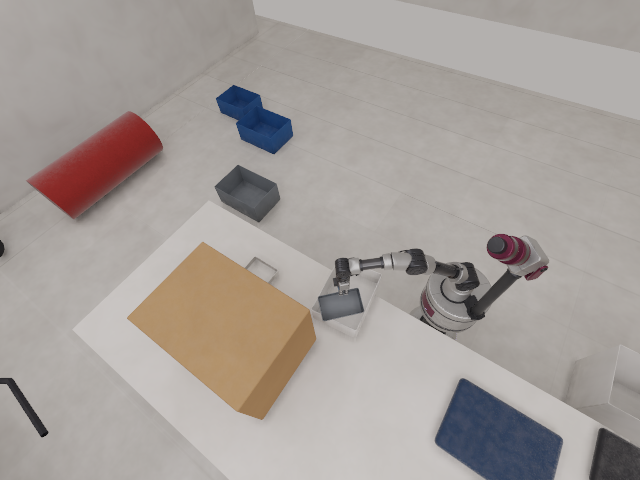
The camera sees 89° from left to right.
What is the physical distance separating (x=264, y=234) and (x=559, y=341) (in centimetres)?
248.9

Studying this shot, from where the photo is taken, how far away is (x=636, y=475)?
1435mm

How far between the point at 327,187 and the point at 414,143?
1.246 metres

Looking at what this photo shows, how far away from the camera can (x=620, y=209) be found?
3245 millimetres

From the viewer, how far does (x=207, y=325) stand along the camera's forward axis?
1.461 meters

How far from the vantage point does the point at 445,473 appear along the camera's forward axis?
4.951ft

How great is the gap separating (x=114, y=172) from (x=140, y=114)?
1451 millimetres

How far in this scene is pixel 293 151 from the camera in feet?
13.016

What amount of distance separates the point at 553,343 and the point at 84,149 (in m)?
4.738

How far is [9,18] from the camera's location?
120.29 inches

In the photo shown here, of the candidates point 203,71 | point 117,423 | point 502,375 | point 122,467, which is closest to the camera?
point 502,375

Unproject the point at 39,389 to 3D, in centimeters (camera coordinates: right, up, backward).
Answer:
(-227.9, -121.5, -263.1)

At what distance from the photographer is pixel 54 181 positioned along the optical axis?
3.192 metres

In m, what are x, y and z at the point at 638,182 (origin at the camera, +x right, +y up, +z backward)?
(3.357, 0.606, -3.414)

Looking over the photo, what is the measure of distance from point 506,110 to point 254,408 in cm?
451.1

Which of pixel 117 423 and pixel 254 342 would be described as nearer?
pixel 254 342

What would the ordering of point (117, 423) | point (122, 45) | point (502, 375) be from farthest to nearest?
point (122, 45) → point (117, 423) → point (502, 375)

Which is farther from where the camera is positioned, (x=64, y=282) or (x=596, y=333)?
(x=64, y=282)

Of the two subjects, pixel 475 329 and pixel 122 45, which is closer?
pixel 475 329

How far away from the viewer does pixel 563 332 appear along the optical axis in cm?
263.8

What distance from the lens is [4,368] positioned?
2.739 metres

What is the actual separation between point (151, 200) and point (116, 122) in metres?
0.924

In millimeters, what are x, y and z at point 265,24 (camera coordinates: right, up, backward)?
(-971, 3839, -5770)
